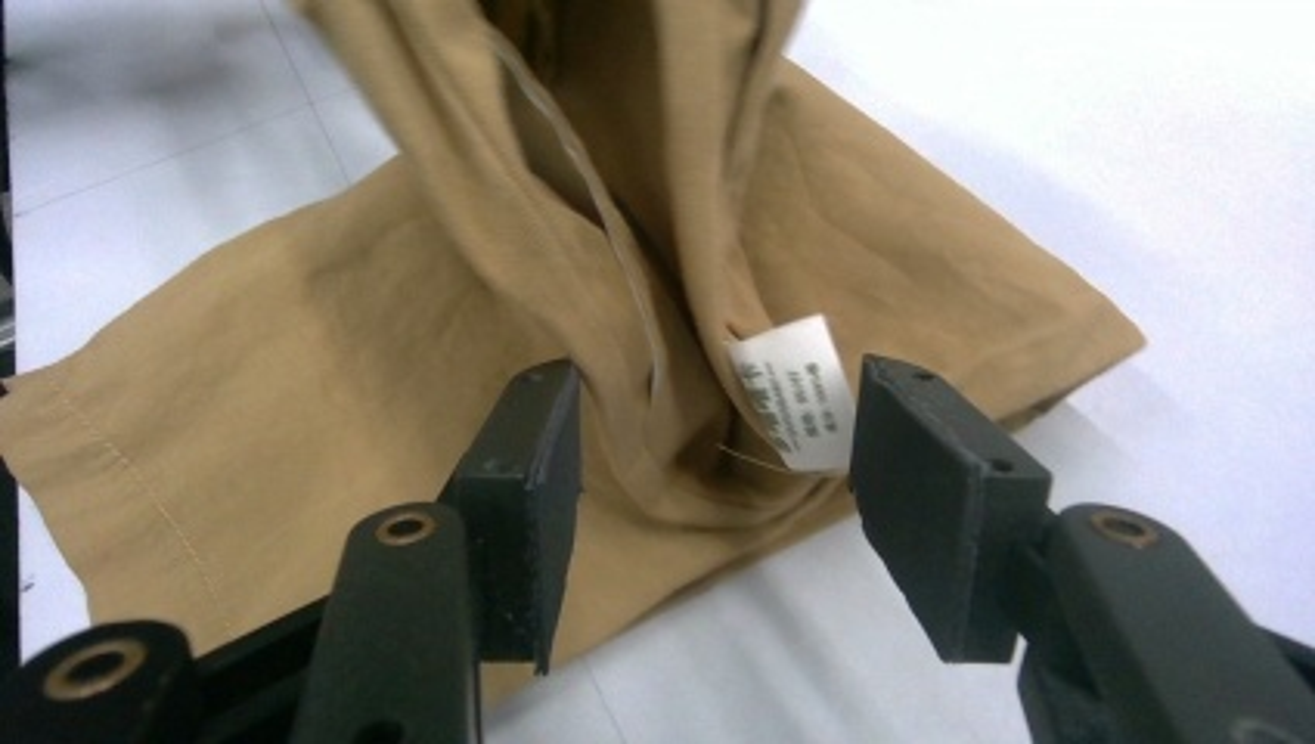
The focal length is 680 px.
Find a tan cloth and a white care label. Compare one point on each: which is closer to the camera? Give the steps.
Tan cloth: at (181, 478), depth ~ 16.8 cm
White care label: at (786, 361), depth ~ 10.8 cm
Depths: 10.8 < 16.8
Closer to the camera: white care label
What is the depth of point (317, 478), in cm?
16.8
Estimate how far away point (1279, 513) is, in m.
0.149
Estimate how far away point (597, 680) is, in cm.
13.9
